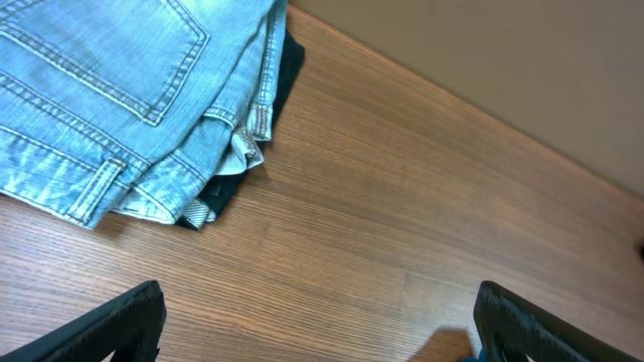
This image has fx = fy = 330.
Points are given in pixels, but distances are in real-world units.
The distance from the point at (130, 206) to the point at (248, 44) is 18.4 centimetres.
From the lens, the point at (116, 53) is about 27.4 centimetres away.
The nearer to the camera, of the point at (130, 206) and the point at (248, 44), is the point at (130, 206).
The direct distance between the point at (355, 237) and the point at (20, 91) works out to 30.6 centimetres.
